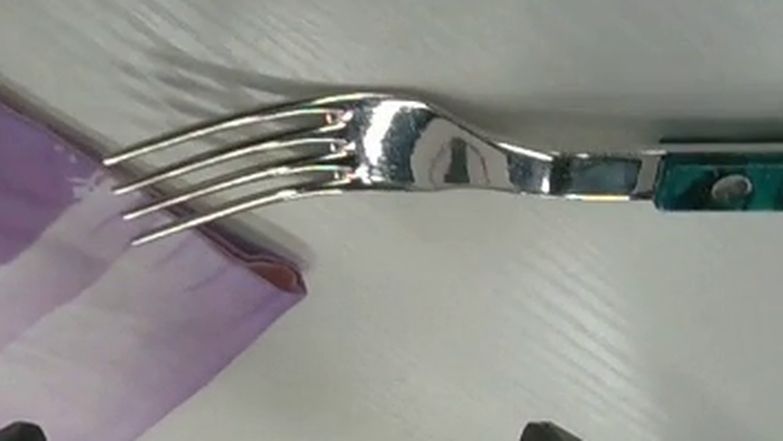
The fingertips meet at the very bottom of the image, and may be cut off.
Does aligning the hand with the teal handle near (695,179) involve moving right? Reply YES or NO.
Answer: YES.
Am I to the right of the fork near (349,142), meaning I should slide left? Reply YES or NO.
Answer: NO.
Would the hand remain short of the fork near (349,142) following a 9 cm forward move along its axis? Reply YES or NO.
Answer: NO.
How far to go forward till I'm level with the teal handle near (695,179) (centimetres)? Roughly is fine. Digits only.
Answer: 3
